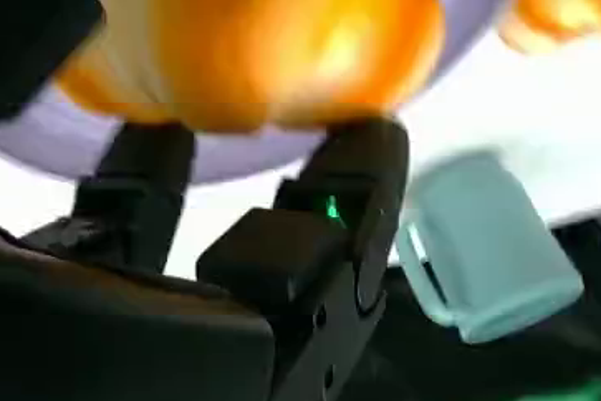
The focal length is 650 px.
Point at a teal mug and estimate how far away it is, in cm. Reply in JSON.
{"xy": [502, 270], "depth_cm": 36.4}
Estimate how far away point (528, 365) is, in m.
0.890
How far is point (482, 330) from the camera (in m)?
0.387
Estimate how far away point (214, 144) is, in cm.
27.2
